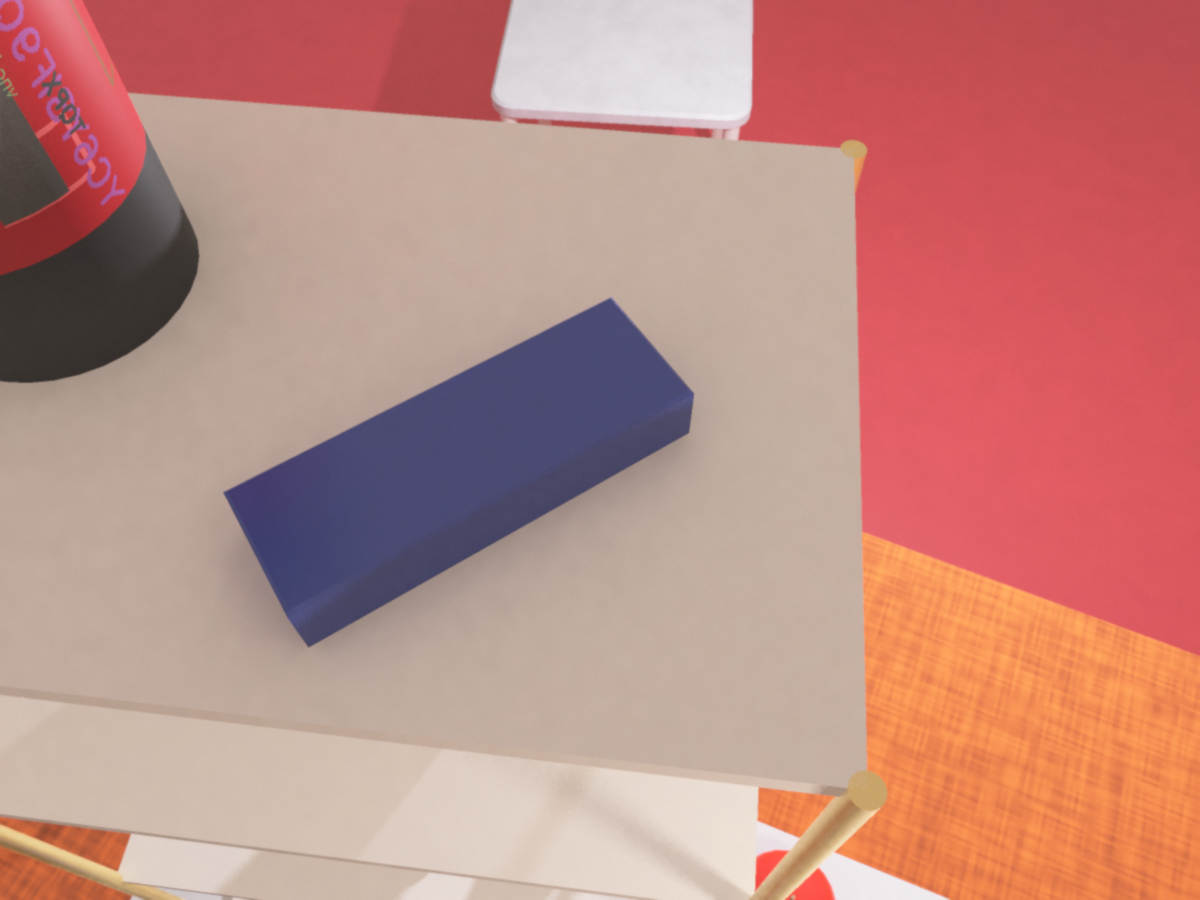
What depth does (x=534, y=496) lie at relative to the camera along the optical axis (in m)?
0.233

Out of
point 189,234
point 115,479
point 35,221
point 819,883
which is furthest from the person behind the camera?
point 819,883

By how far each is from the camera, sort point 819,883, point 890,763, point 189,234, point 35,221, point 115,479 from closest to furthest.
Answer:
point 35,221, point 115,479, point 189,234, point 819,883, point 890,763

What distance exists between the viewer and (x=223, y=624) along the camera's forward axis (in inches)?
9.03

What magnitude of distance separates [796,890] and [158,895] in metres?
0.405

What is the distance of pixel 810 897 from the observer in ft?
2.186

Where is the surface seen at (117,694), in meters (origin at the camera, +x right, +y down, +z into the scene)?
(-0.107, 0.054, 0.221)

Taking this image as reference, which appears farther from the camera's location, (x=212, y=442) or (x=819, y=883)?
(x=819, y=883)

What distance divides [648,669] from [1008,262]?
2086mm

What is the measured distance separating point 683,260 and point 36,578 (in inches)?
7.38

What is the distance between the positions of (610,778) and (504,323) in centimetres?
20.7

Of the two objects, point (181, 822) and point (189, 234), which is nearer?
point (189, 234)

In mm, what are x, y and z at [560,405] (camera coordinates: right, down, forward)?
(-9, -11, 238)

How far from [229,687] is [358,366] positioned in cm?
9.1

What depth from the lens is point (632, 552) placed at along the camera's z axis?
0.783 ft

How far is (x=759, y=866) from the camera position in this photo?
0.686 m

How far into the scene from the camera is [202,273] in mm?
287

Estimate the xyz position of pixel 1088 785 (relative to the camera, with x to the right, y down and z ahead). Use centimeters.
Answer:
(37.8, 26.0, 76.8)

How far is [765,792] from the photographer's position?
2.516ft

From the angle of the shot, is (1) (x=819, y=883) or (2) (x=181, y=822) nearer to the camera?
(2) (x=181, y=822)

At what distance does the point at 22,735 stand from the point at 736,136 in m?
1.505

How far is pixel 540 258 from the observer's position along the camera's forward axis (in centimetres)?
28.9

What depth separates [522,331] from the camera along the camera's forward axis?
275mm
